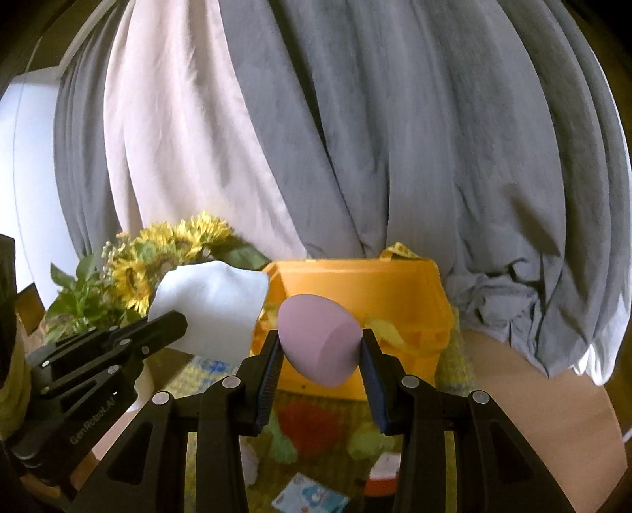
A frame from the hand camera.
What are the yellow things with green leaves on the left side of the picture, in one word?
Flowers
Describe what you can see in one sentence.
A black gripper holds a pinkish-purple egg-shaped object in front of an orange basket on a table, with yellow flowers and a second gripper holding something white on the left, and grey and pale pink cloth hanging behind.
Work out how far the spot at pixel <268, 107> is from the camera's viewpoint. Report lengths in centimetres. Reply in plain English.
It's roughly 34.8 centimetres from the lens.
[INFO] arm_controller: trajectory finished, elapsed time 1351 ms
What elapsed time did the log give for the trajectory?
1351 ms
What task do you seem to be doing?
Picking up an egg-shaped object, perhaps to put it in the basket
i need the depth for the orange basket located at <356, 292>
Report lengths in centimetres. Reply in plain English.
Somewhere near 43.6 centimetres.
Report the point-to-point distance between the spot at pixel <268, 107> and the spot at pixel <442, 117>. Report lengths in centimetres. Reply in plain English.
I get 29.0 centimetres.
Can you measure the orange basket located at <356, 292> to the spot at pixel <316, 226> in centimetres? Reply in plain English.
Approximately 13.9 centimetres.
